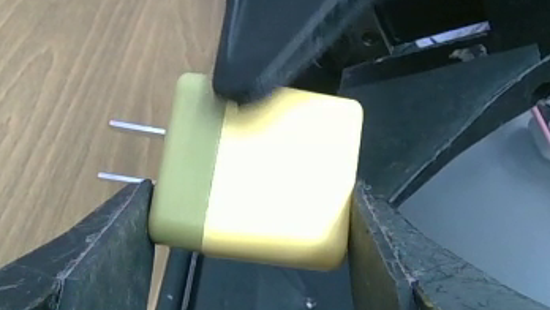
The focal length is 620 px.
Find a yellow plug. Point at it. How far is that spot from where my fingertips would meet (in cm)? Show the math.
Where the fingertips would meet: pixel (251, 195), depth ≈ 14.9 cm
Yellow plug: pixel (269, 174), depth ≈ 13.8 cm
Forward = object depth - fingertip depth = 13.8 - 14.9 = -1.1 cm
Right of the fingertips ≈ 0.4 cm
Down from the fingertips ≈ -0.6 cm
Straight-line distance = √(forward² + right² + down²) = √((-1.1)² + 0.4² + (-0.6)²) = 1.3 cm
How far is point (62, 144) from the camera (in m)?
0.357
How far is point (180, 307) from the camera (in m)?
0.341
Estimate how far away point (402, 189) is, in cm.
16.4
